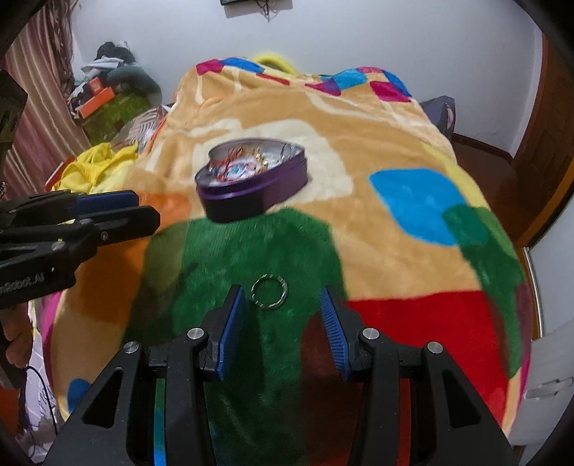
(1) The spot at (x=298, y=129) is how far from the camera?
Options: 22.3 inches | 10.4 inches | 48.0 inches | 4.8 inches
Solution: 10.4 inches
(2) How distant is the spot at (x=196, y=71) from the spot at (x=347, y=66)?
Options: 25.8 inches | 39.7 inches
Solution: 39.7 inches
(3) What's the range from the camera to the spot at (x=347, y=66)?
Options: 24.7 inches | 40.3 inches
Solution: 40.3 inches
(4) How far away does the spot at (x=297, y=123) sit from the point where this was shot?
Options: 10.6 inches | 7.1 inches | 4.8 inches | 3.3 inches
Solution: 10.6 inches
